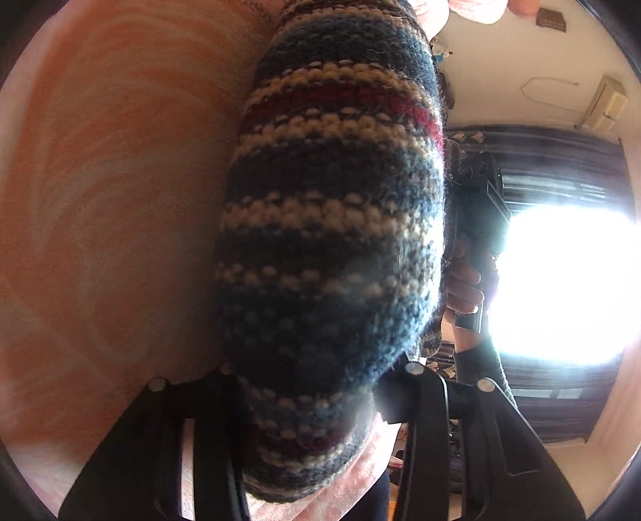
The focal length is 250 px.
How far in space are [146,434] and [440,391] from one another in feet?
0.303

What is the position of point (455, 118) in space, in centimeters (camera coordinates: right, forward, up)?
(136.0, 192.6, 146.9)

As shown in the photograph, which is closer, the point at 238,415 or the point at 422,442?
the point at 422,442

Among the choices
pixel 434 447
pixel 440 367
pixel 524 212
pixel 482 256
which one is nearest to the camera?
pixel 434 447

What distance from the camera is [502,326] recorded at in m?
1.883

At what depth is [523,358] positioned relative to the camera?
172.0cm

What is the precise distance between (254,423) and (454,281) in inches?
9.15

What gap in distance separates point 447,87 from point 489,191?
2.151 meters

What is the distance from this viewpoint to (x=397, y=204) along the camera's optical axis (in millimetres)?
64

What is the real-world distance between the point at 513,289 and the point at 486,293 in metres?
2.318

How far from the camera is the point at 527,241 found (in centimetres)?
172.8

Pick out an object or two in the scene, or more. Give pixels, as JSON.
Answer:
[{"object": "thick striped knit garment", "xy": [333, 224]}, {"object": "blown-out window", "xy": [569, 281]}]

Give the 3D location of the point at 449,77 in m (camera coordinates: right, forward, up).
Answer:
(1.085, 1.437, 1.583)

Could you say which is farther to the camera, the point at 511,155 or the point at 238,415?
the point at 511,155

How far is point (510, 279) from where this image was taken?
1.851 m

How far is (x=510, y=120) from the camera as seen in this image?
5.407ft

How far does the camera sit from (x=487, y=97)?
59.28 inches

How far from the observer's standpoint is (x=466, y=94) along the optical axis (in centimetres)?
157.1
